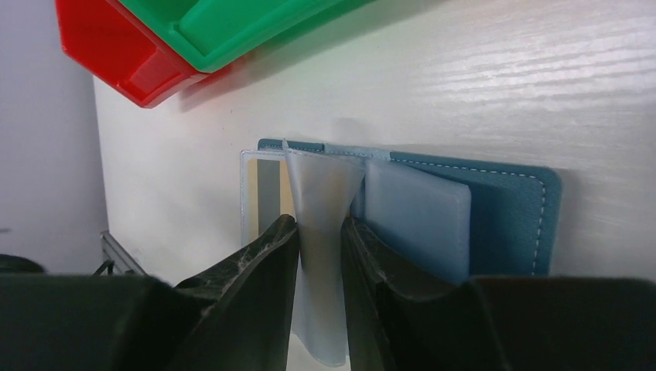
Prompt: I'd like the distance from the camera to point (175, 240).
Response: 34.3 cm

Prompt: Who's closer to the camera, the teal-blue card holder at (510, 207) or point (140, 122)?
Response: the teal-blue card holder at (510, 207)

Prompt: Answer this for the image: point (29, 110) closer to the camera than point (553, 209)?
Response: no

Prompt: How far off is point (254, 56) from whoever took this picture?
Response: 20.0 cm

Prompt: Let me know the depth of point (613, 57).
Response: 8.5 cm

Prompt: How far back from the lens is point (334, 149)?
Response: 16.1 cm

